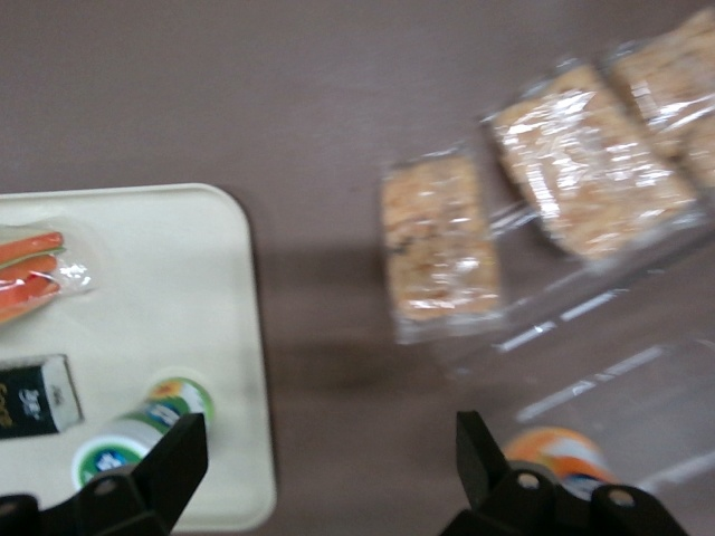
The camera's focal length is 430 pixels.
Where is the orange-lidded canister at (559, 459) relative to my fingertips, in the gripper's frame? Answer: 103 mm right, 43 mm down and 43 mm forward.
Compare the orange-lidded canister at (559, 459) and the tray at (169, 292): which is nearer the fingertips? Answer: The orange-lidded canister.
